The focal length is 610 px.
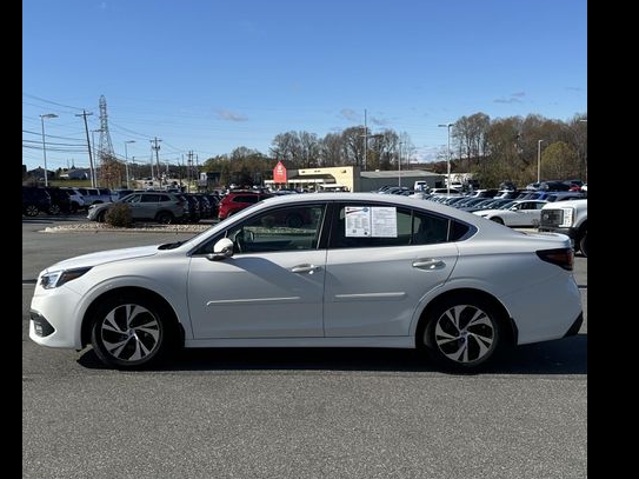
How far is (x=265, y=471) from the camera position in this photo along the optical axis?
3434 millimetres

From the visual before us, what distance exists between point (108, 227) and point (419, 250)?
979 inches

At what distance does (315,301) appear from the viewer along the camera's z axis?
5.24 meters

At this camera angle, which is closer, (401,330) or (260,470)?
(260,470)

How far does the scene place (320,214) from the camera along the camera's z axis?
18.1 feet

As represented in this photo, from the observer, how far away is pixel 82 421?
4188 millimetres

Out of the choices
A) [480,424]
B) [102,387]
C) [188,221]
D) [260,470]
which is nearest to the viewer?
[260,470]

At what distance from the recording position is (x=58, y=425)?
4122 mm

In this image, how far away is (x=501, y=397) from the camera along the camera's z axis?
477cm

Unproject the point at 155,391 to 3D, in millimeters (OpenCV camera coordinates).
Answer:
(-1309, 1215, 4838)

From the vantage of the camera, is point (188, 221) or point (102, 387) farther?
point (188, 221)

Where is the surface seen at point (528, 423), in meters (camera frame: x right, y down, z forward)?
(1.44, 1.26, 4.22)

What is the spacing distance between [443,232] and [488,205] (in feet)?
103

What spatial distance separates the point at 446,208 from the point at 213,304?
2288 mm

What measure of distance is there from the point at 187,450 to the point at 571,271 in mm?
3688

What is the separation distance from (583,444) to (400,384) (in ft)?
5.07

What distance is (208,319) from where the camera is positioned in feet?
17.2

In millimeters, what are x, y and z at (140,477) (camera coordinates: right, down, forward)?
(-995, 1323, 3355)

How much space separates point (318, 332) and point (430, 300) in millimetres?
1000

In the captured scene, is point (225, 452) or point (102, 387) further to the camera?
point (102, 387)

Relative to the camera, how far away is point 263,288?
525 centimetres

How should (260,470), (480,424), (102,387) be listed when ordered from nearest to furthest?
(260,470)
(480,424)
(102,387)

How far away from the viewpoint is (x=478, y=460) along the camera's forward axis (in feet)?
11.8
